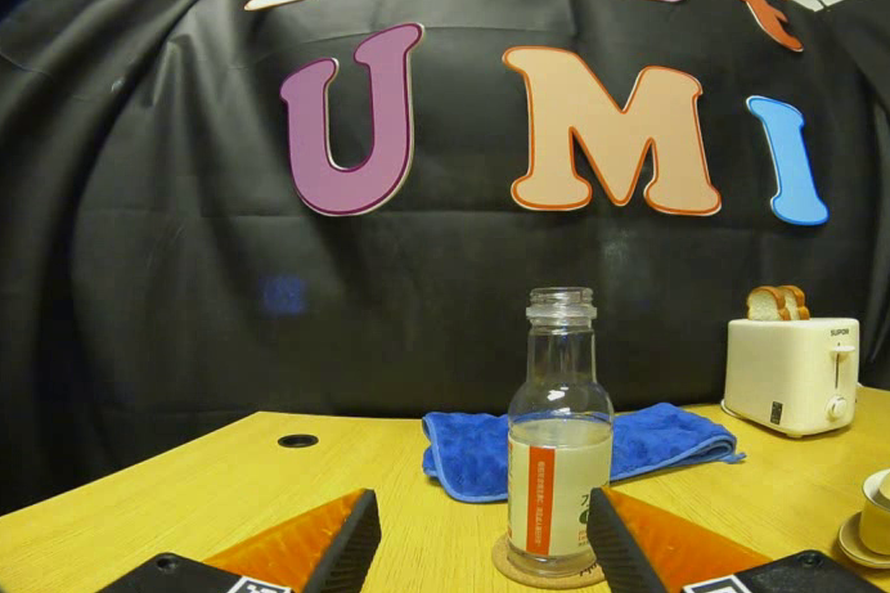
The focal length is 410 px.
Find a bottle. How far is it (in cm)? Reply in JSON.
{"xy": [562, 414], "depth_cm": 19.1}
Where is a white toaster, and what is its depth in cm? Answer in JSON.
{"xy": [790, 356], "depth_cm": 39.6}
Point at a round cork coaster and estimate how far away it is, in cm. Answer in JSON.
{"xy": [516, 575], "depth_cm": 19.7}
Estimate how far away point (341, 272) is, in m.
0.560
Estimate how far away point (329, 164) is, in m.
0.537
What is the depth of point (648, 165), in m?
0.546
